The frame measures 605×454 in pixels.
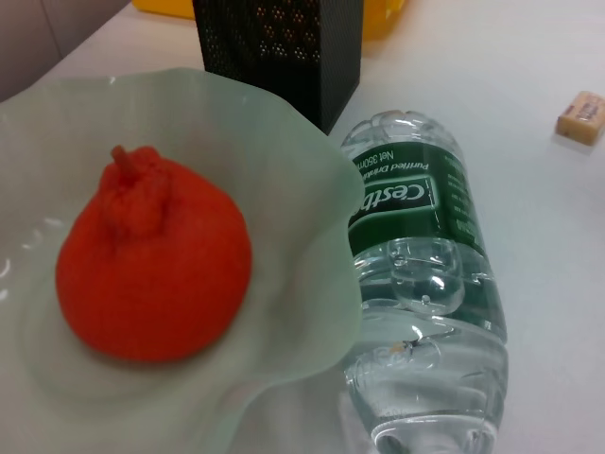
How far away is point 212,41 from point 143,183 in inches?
5.00

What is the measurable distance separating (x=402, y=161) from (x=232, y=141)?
8.8cm

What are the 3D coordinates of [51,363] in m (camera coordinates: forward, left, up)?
(0.245, 0.103, -0.057)

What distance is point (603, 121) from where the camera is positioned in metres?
0.321

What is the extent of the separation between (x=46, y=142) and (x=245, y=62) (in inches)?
4.31

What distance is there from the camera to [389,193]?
22.8 cm

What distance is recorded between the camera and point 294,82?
0.309 meters

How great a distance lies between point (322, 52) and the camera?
0.961 ft

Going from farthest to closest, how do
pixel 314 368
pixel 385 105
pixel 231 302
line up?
pixel 385 105
pixel 231 302
pixel 314 368

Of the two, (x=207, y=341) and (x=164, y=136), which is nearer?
(x=207, y=341)

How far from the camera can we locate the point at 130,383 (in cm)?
23.7

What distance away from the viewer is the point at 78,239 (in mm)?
228

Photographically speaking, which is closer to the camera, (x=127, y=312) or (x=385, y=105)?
(x=127, y=312)

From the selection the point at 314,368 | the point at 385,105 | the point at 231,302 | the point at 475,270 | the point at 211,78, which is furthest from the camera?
the point at 385,105

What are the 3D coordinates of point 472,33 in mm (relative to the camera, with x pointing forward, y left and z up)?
(412, -125, 139)

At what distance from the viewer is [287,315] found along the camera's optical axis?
237mm

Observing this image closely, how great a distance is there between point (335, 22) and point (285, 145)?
81 millimetres

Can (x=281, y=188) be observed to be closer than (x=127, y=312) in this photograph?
No

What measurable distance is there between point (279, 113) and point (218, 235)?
0.070 meters

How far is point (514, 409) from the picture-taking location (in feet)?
0.738

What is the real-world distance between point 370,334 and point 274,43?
16.8 centimetres

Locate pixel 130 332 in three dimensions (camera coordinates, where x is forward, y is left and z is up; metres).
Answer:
(0.218, 0.062, -0.039)

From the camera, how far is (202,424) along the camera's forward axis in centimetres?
22.3
